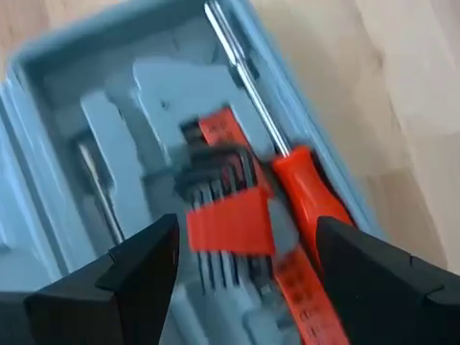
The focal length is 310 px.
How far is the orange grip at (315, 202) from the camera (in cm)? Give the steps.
Physical size ≈ 1.8 cm
Edges: (295, 213), (331, 194)
Apparent size = √((331 − 295)² + (213 − 194)²) = 41 px
Distance = focal length × physical size ÷ apparent size = 310 × 1.8 ÷ 41 = 13.6 cm
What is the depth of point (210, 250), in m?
0.135
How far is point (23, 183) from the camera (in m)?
0.142
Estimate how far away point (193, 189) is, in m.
0.144
